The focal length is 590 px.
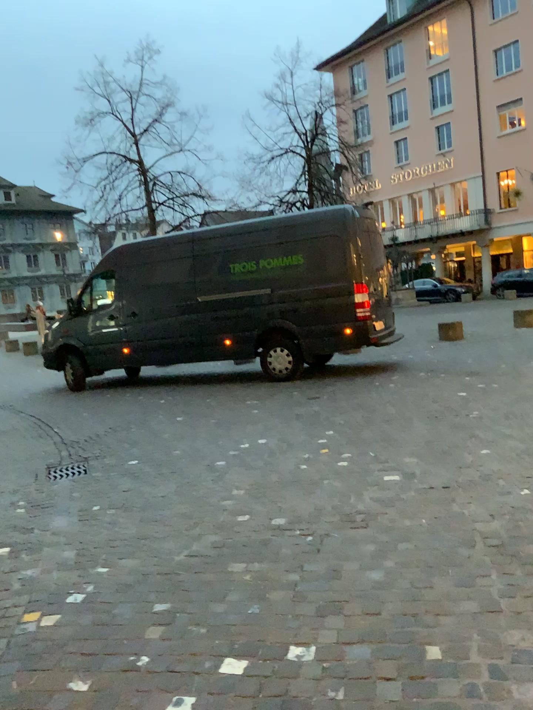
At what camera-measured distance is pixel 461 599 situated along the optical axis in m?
2.50

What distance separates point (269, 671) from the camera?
217cm

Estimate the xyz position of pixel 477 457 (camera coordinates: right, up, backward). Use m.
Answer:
(1.59, -0.83, -4.40)

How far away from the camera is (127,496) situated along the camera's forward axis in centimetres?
456

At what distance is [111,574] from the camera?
10.4ft

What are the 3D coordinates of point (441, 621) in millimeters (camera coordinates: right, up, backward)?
(706, -1100, -2361)

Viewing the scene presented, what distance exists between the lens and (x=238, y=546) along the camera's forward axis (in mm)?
3340

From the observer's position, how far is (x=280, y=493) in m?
4.18

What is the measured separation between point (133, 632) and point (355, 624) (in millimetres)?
952

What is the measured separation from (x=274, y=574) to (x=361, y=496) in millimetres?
1151

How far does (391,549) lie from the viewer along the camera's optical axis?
10.1 ft

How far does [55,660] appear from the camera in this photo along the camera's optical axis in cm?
240

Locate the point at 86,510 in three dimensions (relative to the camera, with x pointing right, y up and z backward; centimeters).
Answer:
(-131, -120, -432)

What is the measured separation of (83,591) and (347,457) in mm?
2481

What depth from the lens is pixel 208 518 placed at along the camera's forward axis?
3854mm

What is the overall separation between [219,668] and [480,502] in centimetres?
200
